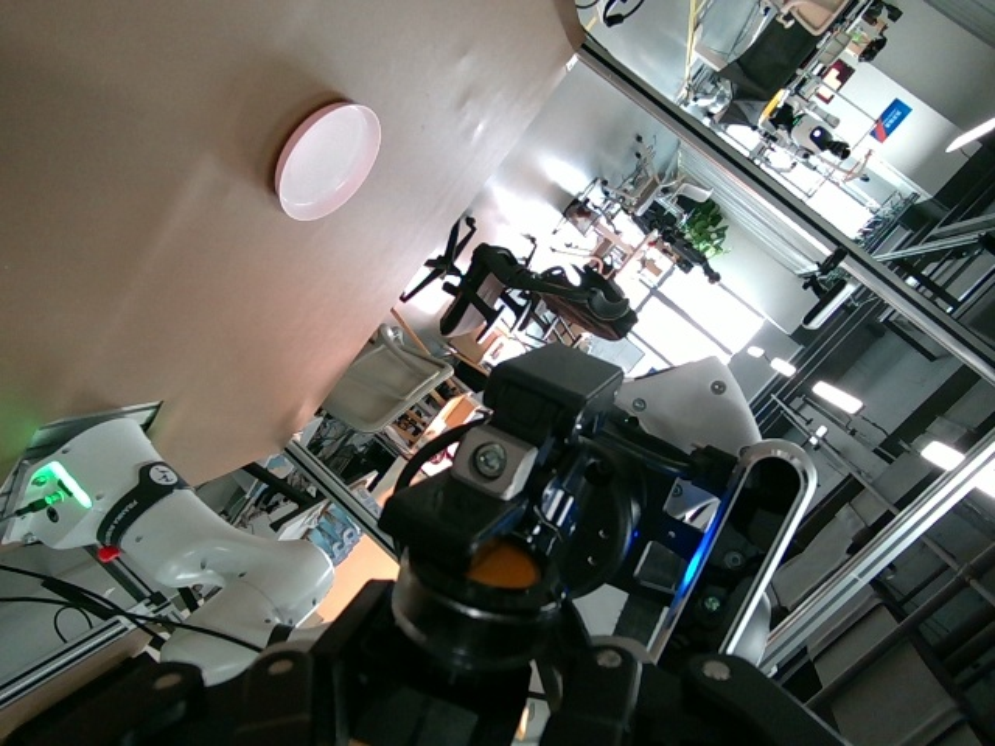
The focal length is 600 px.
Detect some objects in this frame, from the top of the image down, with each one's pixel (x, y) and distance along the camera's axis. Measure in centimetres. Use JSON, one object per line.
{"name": "pink plate", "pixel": [324, 163], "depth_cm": 82.6}
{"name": "gray plastic chair", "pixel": [386, 379], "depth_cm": 192.6}

